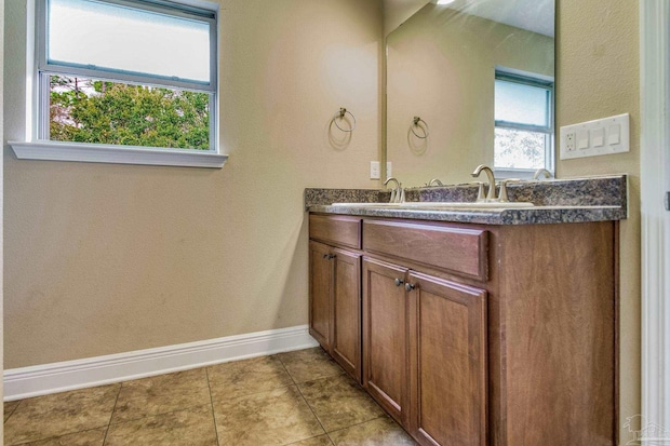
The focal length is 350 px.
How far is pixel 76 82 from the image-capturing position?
69.2 inches

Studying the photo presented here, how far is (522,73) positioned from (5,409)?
266 cm

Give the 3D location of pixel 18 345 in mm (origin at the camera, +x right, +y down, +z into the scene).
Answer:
(-1474, 569, 1628)

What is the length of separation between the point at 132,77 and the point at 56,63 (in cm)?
33

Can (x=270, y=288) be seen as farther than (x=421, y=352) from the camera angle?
Yes

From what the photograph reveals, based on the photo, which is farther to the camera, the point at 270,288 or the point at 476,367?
the point at 270,288

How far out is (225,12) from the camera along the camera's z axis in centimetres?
194

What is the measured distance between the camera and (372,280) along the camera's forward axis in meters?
1.44

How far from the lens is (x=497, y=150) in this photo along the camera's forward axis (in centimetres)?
159

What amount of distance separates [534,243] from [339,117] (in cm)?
161

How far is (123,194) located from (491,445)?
6.14 ft

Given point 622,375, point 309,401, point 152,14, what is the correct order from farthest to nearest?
point 152,14, point 309,401, point 622,375

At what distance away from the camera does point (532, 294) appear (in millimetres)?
896

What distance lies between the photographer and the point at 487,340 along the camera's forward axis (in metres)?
0.89

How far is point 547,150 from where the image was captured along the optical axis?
1.32 metres

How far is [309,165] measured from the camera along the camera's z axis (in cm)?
217

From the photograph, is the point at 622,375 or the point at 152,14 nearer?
the point at 622,375

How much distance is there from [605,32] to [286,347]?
2088 mm

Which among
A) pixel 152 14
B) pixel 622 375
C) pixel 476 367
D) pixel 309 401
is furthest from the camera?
pixel 152 14

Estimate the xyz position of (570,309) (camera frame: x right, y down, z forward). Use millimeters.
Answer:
(663, 244, 969)

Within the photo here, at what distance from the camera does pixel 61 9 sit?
5.69 feet

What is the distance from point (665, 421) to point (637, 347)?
0.21 m

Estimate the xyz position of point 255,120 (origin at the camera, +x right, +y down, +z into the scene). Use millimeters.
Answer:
(-464, -601, 2020)
